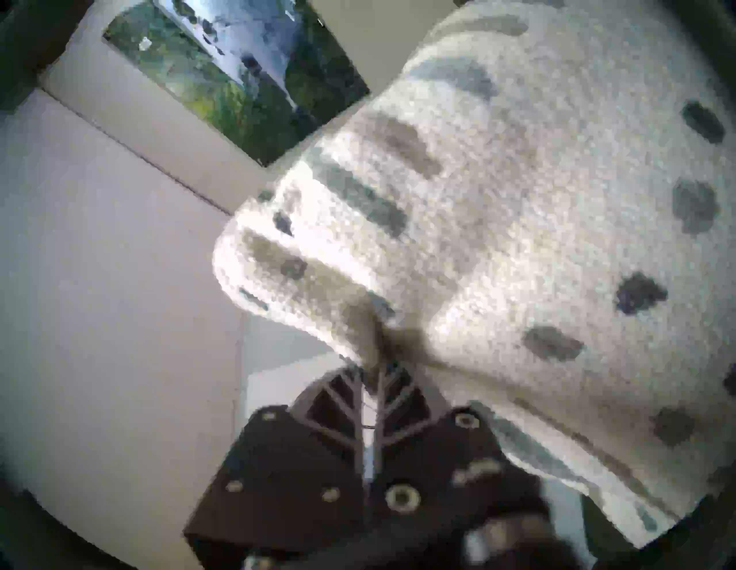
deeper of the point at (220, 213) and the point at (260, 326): The point at (220, 213).
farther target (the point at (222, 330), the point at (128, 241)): The point at (222, 330).
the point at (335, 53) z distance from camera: 121cm.
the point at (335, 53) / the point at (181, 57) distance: 76cm.
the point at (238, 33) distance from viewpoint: 105cm.
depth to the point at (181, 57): 107cm.
